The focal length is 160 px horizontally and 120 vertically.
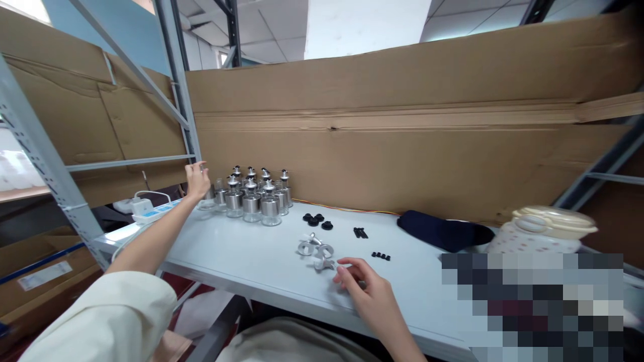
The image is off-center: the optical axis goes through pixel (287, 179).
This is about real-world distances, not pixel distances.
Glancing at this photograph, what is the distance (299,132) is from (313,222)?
14.98 inches

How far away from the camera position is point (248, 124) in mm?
559

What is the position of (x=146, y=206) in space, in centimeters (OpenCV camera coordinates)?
(-44.1, 11.1, 49.7)

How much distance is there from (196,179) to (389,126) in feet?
1.874

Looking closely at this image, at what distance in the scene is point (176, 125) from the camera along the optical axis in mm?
595

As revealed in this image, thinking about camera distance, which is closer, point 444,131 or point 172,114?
point 444,131

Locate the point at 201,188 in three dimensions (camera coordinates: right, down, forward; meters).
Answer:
(-0.223, 0.030, 0.413)

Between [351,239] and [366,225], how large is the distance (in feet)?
0.297

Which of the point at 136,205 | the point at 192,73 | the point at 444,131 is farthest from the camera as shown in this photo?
the point at 192,73

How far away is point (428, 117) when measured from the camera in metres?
0.428

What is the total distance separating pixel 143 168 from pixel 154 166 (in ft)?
0.117

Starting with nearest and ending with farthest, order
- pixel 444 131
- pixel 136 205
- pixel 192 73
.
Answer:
pixel 444 131
pixel 136 205
pixel 192 73

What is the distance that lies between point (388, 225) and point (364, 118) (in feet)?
1.382

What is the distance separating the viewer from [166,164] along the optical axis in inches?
23.72

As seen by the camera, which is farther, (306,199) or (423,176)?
(306,199)

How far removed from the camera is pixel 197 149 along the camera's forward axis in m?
0.654

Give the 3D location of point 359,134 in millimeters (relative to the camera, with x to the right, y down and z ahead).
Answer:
(220, -185, 484)

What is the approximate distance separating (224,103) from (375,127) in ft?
1.671

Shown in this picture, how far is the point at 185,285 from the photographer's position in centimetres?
90.4

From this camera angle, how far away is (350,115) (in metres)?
0.475

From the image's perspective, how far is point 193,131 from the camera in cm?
62.0

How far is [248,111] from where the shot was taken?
1.789 ft
